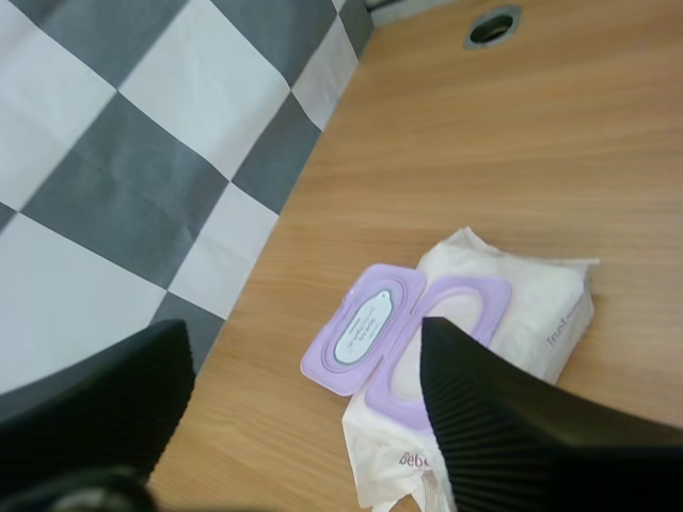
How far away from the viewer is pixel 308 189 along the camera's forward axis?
1.840ft

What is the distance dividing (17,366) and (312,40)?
522 millimetres

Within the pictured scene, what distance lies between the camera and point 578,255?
327 mm

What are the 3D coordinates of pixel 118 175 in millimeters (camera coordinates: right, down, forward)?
(-243, -84, 435)

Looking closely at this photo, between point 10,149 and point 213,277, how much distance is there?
23.0cm

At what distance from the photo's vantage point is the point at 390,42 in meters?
0.67

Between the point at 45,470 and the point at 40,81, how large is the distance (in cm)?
44.0

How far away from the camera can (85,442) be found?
0.07 meters

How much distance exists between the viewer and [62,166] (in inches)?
15.69

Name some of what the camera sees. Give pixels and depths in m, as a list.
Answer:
- pack (533,310): 0.254 m

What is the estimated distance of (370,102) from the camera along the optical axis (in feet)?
1.96

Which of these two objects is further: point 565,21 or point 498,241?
point 565,21

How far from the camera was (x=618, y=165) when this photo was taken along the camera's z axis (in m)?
0.35

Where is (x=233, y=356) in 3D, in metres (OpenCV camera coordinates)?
(-0.130, 0.115, 0.465)

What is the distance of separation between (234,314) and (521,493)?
0.47m

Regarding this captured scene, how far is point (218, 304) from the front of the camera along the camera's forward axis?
50.2cm

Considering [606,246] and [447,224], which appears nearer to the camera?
[606,246]

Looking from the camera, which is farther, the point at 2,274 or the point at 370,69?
the point at 370,69
